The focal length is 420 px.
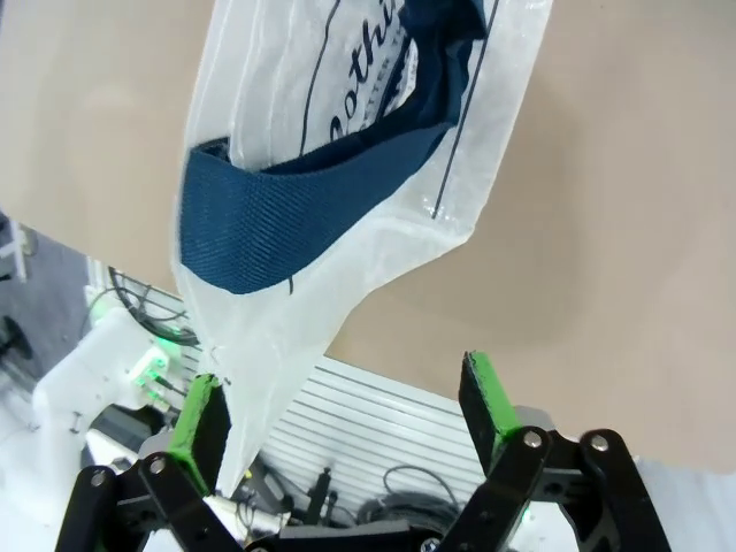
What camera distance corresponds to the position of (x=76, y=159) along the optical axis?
0.44 metres

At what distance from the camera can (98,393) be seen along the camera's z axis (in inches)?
23.36

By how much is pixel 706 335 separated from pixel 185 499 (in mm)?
464

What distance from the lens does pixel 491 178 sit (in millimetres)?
329

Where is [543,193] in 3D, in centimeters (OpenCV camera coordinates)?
(14.6, -7.6, 32.2)

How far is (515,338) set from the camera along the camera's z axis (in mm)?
384

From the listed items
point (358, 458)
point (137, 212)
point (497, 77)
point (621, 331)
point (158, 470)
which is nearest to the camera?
point (158, 470)

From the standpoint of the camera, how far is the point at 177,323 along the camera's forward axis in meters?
0.69

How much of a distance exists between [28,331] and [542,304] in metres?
3.32

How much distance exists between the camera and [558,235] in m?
0.33

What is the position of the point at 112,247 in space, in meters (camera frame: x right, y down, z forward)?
(-0.341, -0.048, 0.479)

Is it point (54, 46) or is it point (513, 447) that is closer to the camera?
point (513, 447)

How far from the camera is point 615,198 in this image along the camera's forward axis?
1.003 ft

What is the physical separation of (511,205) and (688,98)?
19.3 cm

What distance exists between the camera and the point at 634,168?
11.45 inches

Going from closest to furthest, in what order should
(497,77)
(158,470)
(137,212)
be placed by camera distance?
(158,470), (497,77), (137,212)

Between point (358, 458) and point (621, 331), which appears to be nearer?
point (621, 331)

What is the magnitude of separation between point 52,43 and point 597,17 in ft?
2.09

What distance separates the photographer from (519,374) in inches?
15.75

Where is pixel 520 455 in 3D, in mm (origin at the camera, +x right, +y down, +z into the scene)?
(35, 40, 87)

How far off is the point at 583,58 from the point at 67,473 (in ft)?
2.72

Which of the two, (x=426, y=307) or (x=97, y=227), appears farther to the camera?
(x=97, y=227)

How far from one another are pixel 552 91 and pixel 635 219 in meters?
0.13
